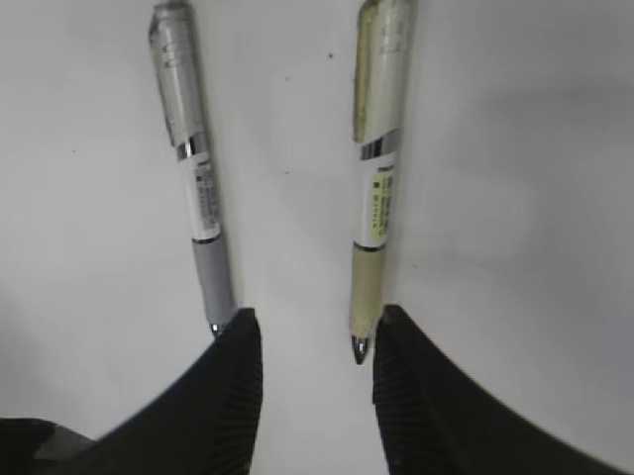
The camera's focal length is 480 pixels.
[request] Need the closer of the surface at 275,275 and the surface at 346,136 to the camera.
[reply] surface at 346,136
[request] Need the closer of the surface at 240,57 and the surface at 4,224 to the camera.
[reply] surface at 240,57
[request] Need the closer of the surface at 462,32 and the surface at 460,288 to the camera.
[reply] surface at 462,32
[request] What distance separates the surface at 608,270 from the camera? In cm, please. A rough figure will do. Number only.
[reply] 16
